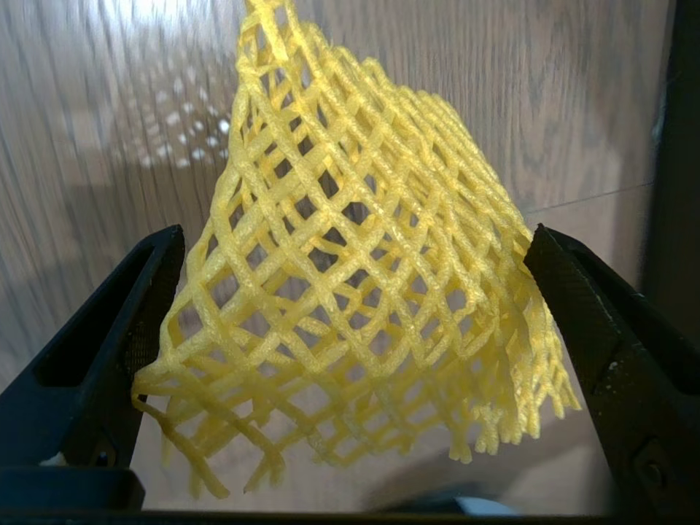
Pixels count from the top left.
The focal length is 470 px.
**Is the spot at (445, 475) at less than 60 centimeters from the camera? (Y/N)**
Y

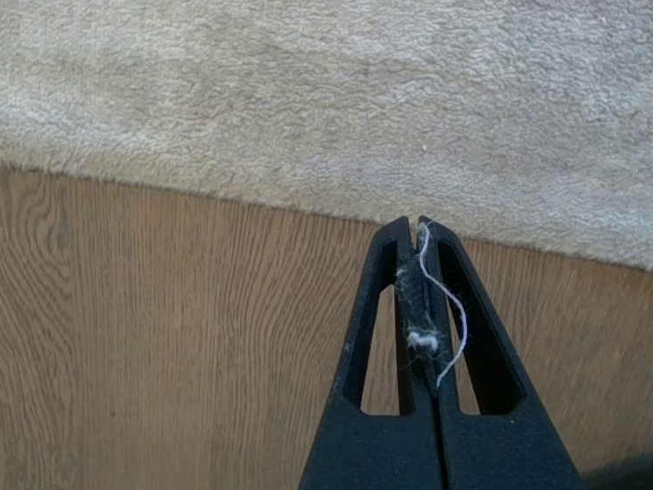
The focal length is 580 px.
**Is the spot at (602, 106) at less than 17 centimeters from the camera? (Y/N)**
N

